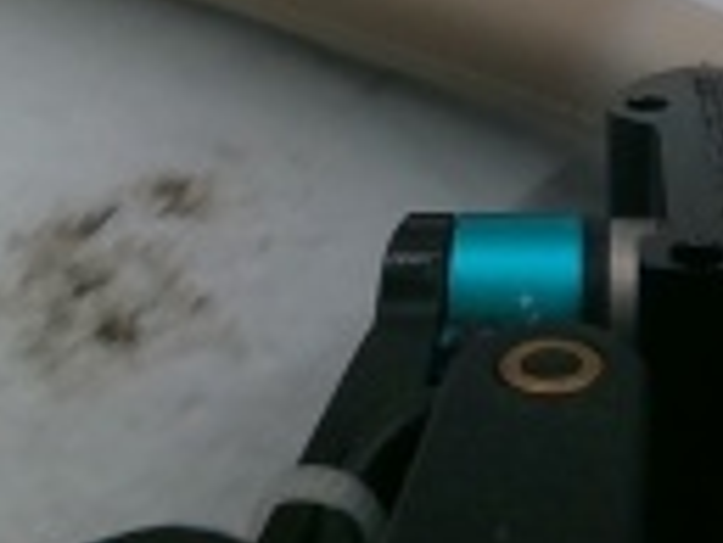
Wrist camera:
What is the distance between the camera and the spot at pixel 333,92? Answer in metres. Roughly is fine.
Roughly 0.12 metres

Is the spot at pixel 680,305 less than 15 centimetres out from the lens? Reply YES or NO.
YES

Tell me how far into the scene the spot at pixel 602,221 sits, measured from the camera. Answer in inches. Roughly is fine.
Roughly 3 inches

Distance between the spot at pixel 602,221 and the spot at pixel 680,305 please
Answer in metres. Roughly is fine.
Roughly 0.01 metres

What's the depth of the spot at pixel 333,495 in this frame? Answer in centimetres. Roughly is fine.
Roughly 7 centimetres

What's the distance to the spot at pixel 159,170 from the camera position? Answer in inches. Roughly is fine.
Roughly 5 inches

